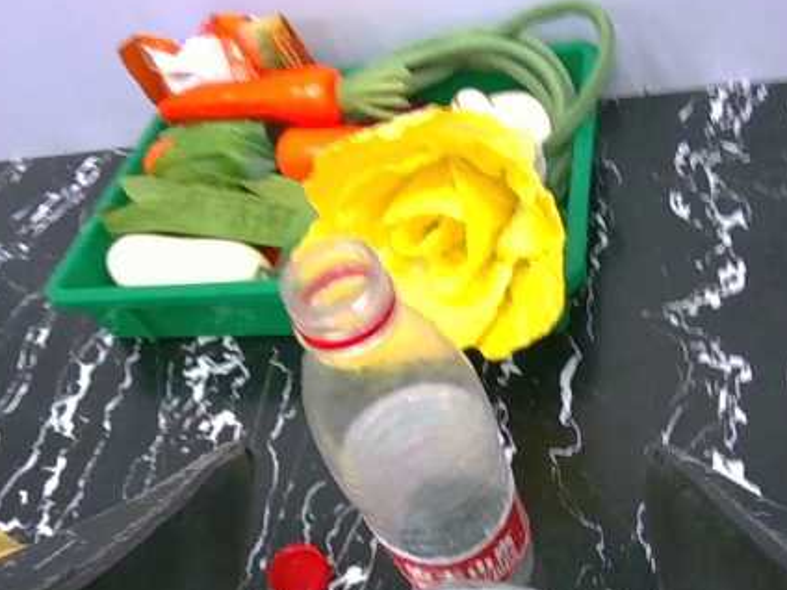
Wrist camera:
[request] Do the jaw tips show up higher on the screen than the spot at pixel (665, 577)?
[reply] Yes.
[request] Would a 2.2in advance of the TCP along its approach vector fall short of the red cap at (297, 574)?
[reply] Yes.
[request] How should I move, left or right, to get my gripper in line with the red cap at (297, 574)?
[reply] Left.
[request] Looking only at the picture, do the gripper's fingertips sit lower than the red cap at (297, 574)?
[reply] No.
